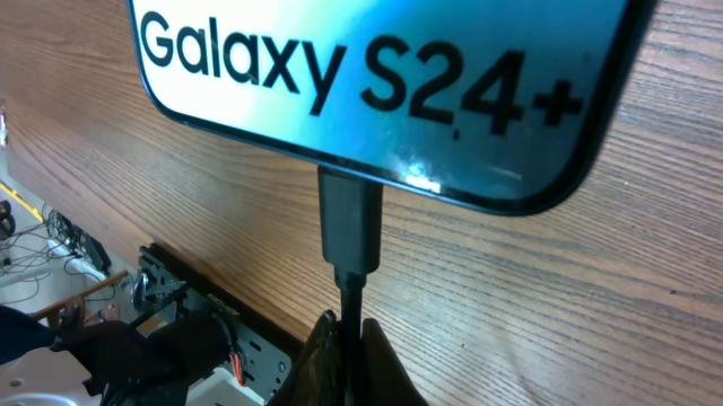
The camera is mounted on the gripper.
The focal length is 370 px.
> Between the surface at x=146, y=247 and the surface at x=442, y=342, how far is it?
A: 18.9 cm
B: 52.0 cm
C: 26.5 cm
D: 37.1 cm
D
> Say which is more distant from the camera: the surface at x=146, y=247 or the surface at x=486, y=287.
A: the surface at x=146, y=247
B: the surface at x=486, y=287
A
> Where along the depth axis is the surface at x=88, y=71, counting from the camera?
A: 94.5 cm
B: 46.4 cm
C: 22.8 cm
B
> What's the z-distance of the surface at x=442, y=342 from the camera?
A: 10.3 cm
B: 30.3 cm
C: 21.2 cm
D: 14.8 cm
B
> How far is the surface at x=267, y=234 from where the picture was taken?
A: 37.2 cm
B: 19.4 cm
A
